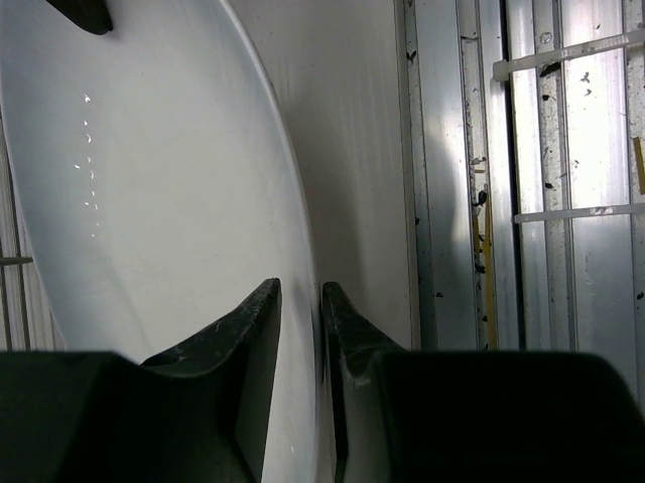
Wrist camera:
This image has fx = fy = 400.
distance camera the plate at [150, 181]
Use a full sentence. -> In this image, the depth of the plate at [150, 181] is roughly 19.1 centimeters.
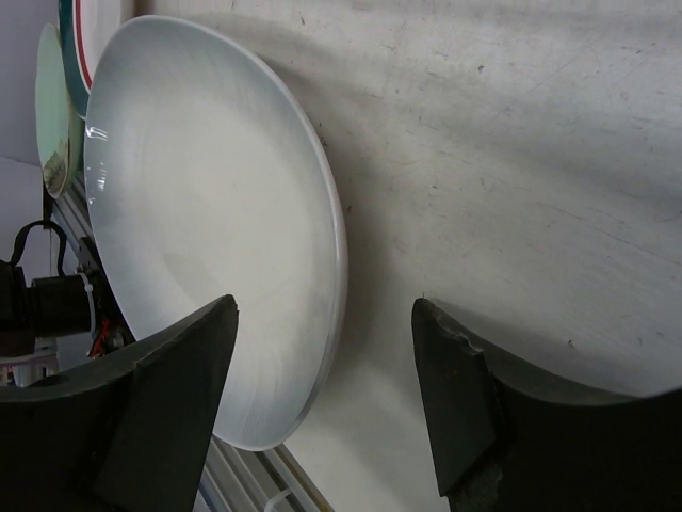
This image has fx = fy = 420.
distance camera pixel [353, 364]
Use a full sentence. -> In this image, the depth of pixel [353, 364] is roughly 18.1 centimeters.
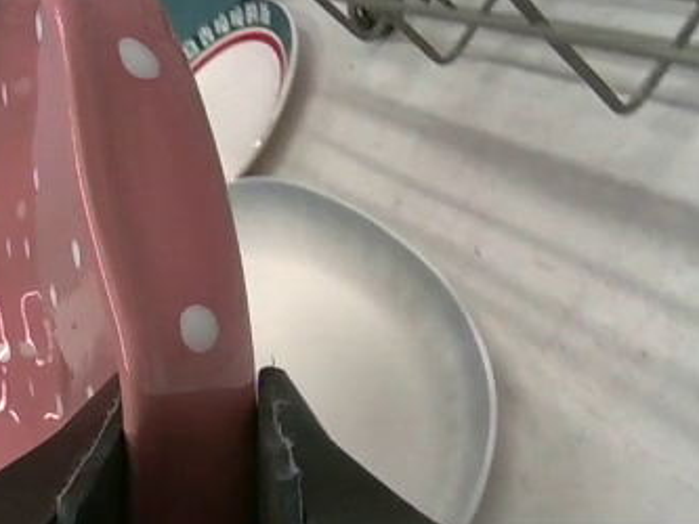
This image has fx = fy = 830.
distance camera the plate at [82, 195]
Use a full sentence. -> In this image, the depth of the plate at [82, 195] is roughly 10.6 centimeters.
